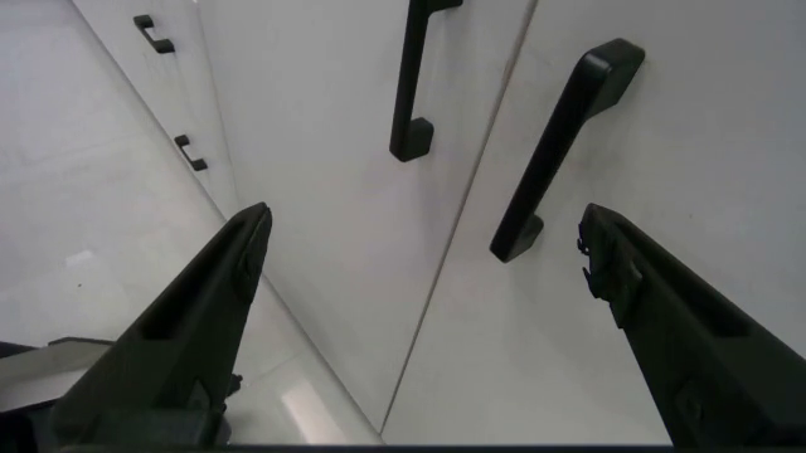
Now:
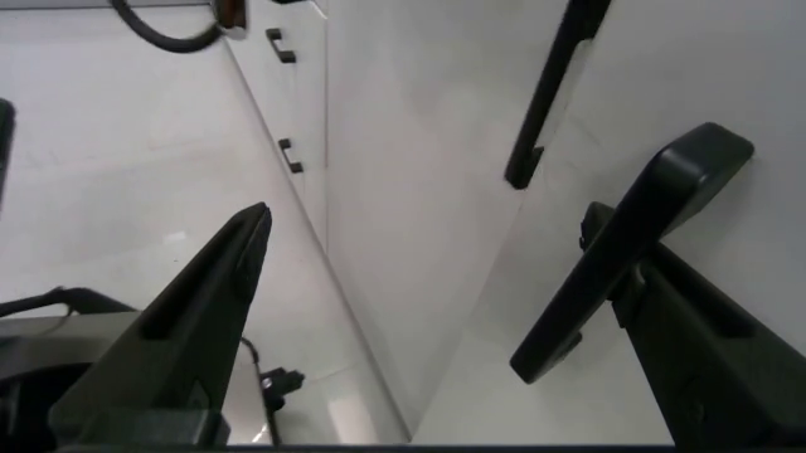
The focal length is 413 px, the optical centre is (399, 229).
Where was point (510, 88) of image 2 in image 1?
[380, 62]
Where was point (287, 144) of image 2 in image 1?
[185, 140]
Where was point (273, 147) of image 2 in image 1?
[171, 145]
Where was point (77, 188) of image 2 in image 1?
out of view
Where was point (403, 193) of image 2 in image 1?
[307, 176]
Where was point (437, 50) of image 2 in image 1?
[308, 29]
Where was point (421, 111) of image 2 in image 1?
[306, 92]
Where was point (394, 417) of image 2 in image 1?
[346, 393]
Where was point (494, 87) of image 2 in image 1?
[366, 62]
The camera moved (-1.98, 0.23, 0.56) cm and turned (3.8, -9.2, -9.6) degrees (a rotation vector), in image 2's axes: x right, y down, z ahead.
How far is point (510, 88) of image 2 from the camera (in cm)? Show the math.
Same point in image 1: (380, 62)
Lens distortion: small
Corrected for the turn = (380, 62) rotated by (-3.8, 9.2, 9.6) degrees = (472, 96)
Disparity in x = 472 - 510 = -38 px
Pixels from centre = 472 - 399 = 73 px
Depth = (focal length * move right - pixels from centre * move ahead) / disparity = (413 * (-1.98) - 73 * 0.56) / (-38) = (-817.74 - 40.88) / (-38) = -858.62 / (-38) = 22.6 cm
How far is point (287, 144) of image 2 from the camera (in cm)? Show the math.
Same point in image 1: (185, 140)
Lens distortion: small
Corrected for the turn = (185, 140) rotated by (-3.8, 9.2, 9.6) degrees = (279, 146)
Disparity in x = 279 - 287 = -8 px, too small to triangulate
Estimated depth: about 86.8 cm
